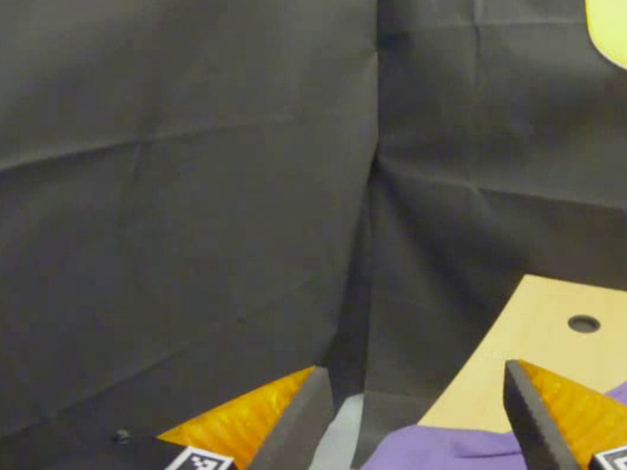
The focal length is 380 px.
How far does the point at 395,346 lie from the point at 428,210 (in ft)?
1.71

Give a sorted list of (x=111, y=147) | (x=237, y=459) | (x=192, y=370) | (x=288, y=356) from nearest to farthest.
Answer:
(x=237, y=459) → (x=111, y=147) → (x=192, y=370) → (x=288, y=356)

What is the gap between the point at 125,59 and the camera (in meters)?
0.48

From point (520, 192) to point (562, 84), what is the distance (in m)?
0.29

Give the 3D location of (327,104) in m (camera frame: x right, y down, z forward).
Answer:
(0.020, -0.341, 0.829)

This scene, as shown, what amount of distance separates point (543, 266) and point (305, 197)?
21.98 inches

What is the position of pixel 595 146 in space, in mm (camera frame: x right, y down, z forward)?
(538, -190, 560)

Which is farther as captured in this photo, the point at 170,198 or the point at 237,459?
the point at 170,198

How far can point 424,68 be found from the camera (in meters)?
0.82

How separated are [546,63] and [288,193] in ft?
2.08

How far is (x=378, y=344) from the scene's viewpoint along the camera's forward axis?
44.68 inches

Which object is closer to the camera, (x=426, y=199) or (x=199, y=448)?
(x=199, y=448)

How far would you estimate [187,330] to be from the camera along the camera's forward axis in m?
0.66

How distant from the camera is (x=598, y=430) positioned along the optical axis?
0.07 meters

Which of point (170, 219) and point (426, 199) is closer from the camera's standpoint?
point (170, 219)

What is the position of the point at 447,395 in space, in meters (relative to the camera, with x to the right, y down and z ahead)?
(0.165, 0.253, 0.448)

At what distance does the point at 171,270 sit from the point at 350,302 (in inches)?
22.23

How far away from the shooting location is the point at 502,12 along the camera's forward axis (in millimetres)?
627

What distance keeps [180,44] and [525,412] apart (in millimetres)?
691

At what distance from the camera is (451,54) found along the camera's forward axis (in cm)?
75.6

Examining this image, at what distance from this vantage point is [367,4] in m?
0.84

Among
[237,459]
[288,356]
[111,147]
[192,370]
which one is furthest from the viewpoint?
[288,356]

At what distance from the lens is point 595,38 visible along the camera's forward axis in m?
0.49
